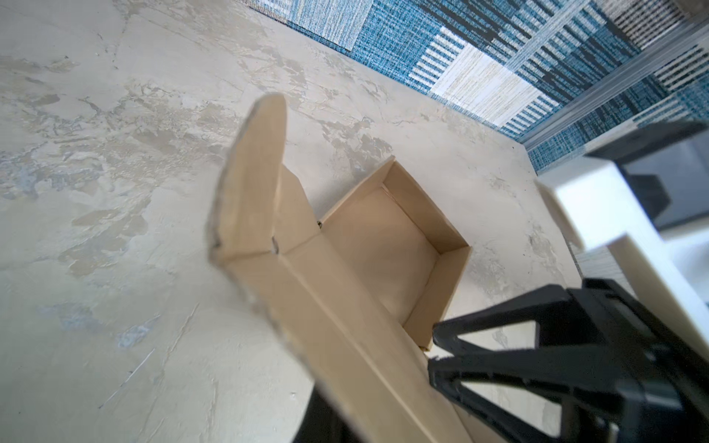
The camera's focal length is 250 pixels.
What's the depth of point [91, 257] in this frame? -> The camera is 0.196 m from point [91, 257].
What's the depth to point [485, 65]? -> About 0.543 m.
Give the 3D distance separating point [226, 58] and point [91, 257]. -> Estimated: 0.278 m.
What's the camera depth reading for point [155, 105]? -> Maybe 0.270 m.
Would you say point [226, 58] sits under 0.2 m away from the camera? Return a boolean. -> false
